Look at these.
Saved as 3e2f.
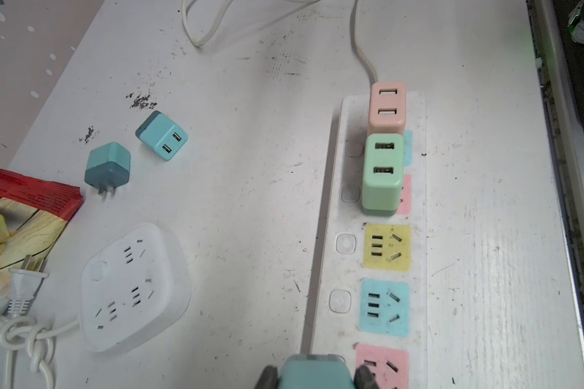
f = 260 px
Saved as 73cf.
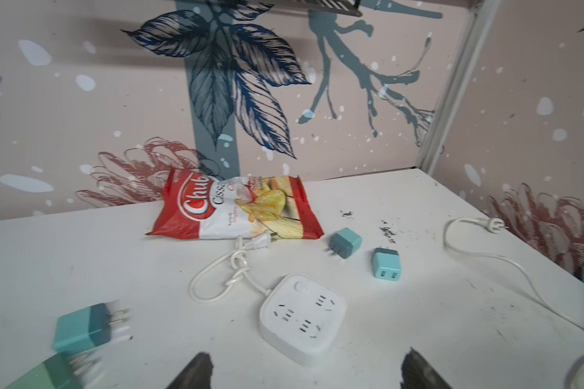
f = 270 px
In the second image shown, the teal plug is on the right.
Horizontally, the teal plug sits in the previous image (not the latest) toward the left.
